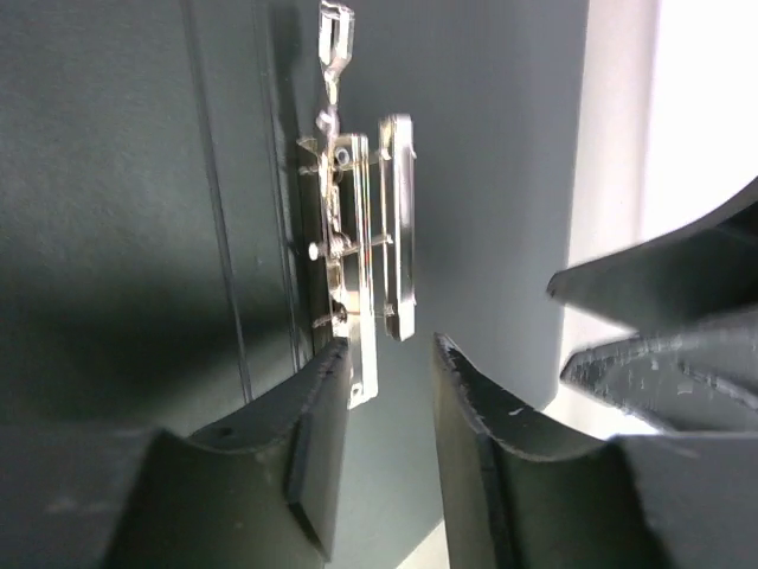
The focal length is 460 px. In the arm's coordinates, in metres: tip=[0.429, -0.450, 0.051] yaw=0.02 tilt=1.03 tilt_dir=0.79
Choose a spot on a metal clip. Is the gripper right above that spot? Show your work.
Metal clip: at (344, 159)
Spot straight below the gripper: (352, 334)
Gap right in the picture ≈ -0.004 m
Gap up in the picture ≈ 0.058 m
Picture right, in the arm's axes = (cos(yaw), sin(yaw)) = (cos(0.02), sin(0.02)) = (1.000, 0.020)
Picture up, in the arm's axes = (-sin(yaw), cos(yaw)) = (-0.020, 1.000)
Move = gap right * picture right + gap up * picture up = -0.004 * (1.000, 0.020) + 0.058 * (-0.020, 1.000) = (-0.005, 0.058) m
Target = tip + move = (0.429, -0.450) + (-0.005, 0.058) = (0.424, -0.392) m
Length of the move = sqrt((-0.005)^2 + 0.058^2) = 0.058 m
Lined up (within 0.02 m)? 0.058 >= 0.02, so no
